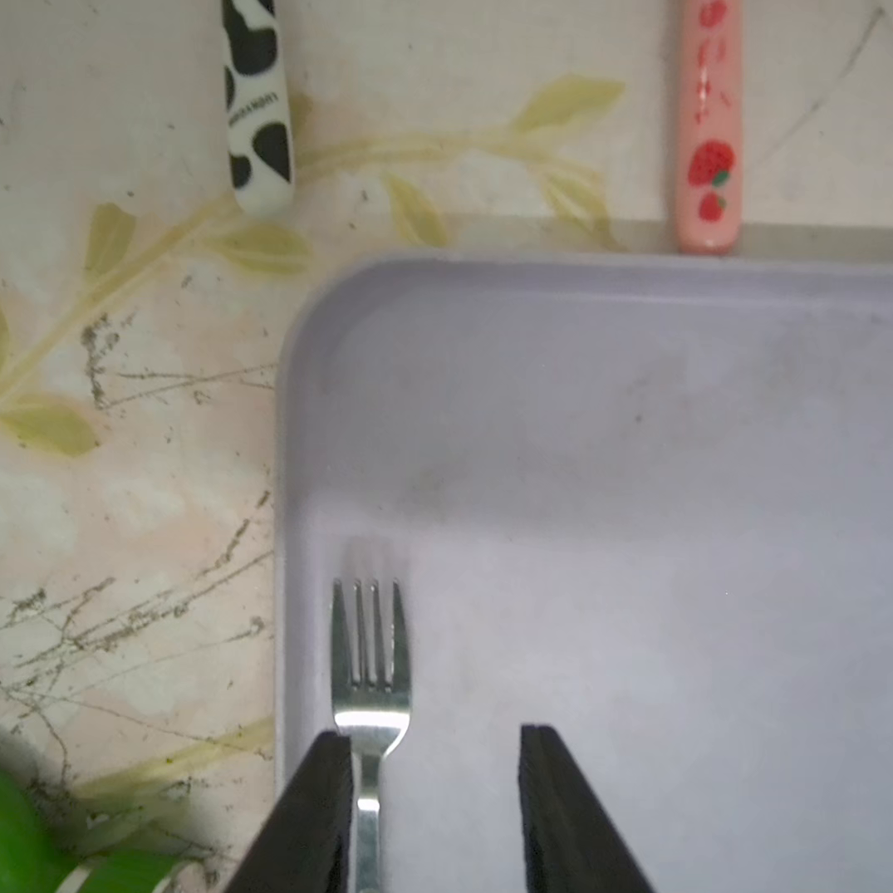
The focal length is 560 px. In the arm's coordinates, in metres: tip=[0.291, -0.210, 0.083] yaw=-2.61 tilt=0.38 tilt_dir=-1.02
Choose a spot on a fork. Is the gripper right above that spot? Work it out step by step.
Fork: at (371, 679)
Where the gripper would land: (440, 607)
Gap right in the picture ≈ -0.020 m
Gap up in the picture ≈ -0.020 m
Picture right, in the arm's axes = (cos(yaw), sin(yaw)) = (cos(-2.61), sin(-2.61)) = (-0.862, -0.507)
Picture up, in the arm's axes = (-sin(yaw), cos(yaw)) = (0.507, -0.862)
Move = gap right × picture right + gap up × picture up = -0.020 × (-0.862, -0.507) + (-0.020) × (0.507, -0.862) = (0.007, 0.027) m
New position = tip + move = (0.291, -0.210) + (0.007, 0.027) = (0.298, -0.183) m
Length of the move = √(0.007² + 0.027²) = 0.028 m
Lined up (within 0.02 m)? 0.028 ≥ 0.02, so no
